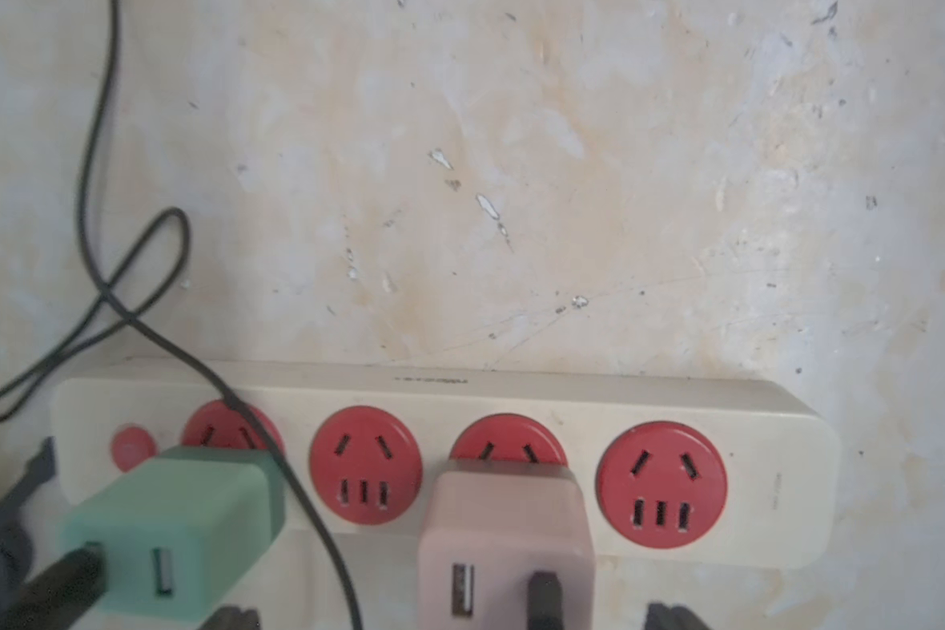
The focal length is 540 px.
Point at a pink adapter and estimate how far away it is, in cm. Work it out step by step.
Location: (505, 523)
Opposite edges: (418, 550), (594, 560)
Span in pixels = sqrt((594 - 418)**2 + (560 - 550)**2) = 176 px
True span ~ 3.8 cm
Depth = focal length * true span / span in pixels = 540 * 3.8 / 176 = 11.7 cm
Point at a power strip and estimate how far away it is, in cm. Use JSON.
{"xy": [126, 410], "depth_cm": 17.6}
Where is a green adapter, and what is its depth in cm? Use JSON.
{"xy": [185, 520], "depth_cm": 12.6}
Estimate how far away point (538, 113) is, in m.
0.170
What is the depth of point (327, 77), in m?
0.177
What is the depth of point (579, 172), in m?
0.172
